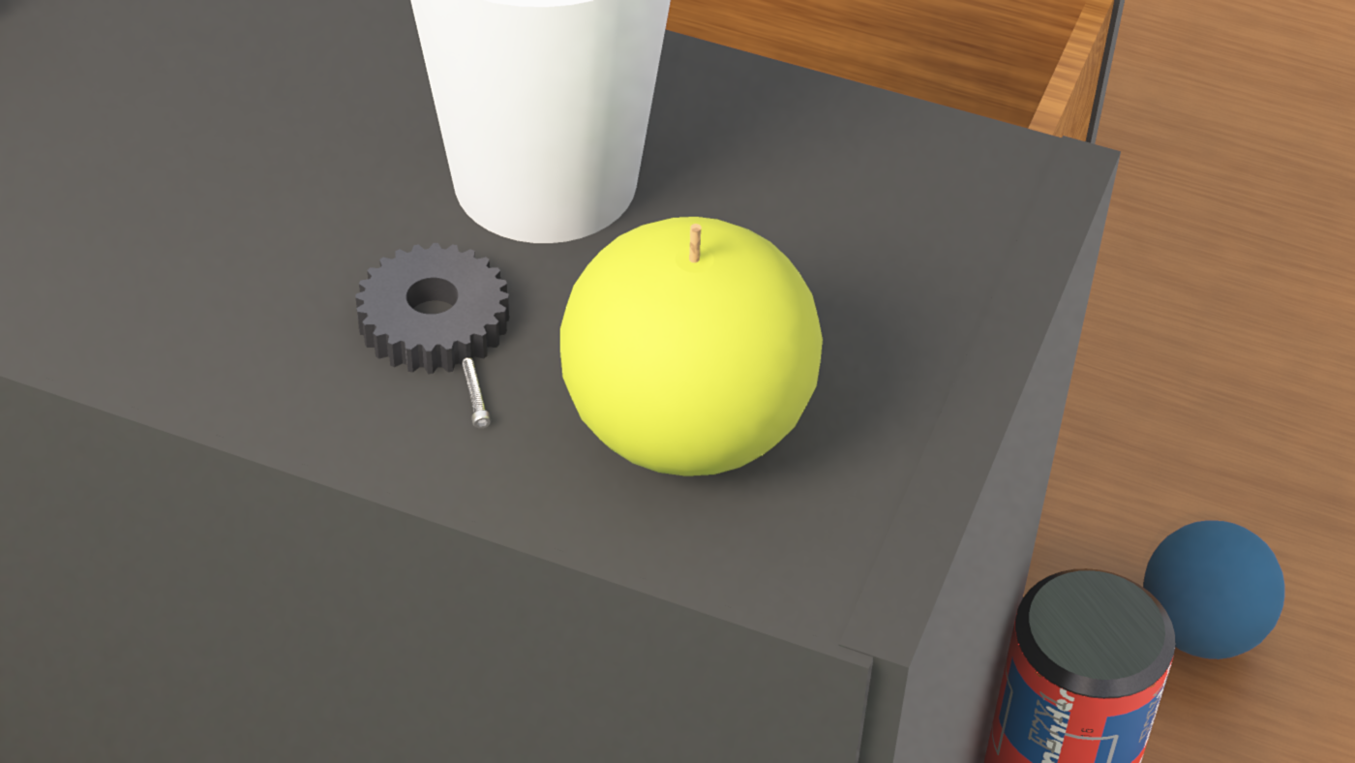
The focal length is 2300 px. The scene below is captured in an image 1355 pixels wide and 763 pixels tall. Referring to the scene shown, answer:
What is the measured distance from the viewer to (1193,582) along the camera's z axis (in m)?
0.885

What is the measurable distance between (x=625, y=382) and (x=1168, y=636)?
0.984 feet

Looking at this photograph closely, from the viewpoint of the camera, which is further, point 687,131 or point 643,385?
point 687,131

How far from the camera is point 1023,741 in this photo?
782 mm

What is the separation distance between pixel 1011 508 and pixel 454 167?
18.7 centimetres

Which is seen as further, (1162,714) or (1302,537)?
(1302,537)

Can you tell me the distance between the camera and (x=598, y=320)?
536 mm

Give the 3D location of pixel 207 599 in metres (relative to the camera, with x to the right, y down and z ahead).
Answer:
(-0.127, 0.059, 0.623)

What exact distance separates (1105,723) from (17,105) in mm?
395

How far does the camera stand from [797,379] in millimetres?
541

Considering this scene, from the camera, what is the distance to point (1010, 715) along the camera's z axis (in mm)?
784

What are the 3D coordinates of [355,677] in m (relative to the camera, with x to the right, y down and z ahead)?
(-0.087, 0.080, 0.622)

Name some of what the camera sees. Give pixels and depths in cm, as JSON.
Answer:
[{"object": "ball", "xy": [1217, 588], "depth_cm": 88.2}]

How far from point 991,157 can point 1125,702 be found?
0.203 meters

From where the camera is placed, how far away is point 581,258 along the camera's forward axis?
0.620m

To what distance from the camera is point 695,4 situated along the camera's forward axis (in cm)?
83.8

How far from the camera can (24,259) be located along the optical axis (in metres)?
0.615

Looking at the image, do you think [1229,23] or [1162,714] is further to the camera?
[1229,23]
